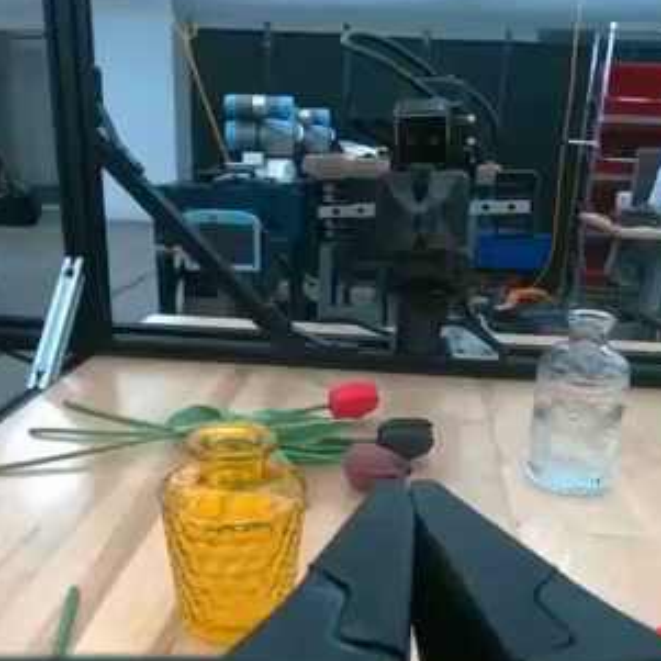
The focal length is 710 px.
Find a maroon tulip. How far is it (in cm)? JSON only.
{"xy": [381, 462], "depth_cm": 49.9}
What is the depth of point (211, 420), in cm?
58.6
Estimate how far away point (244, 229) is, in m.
2.667
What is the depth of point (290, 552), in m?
0.350
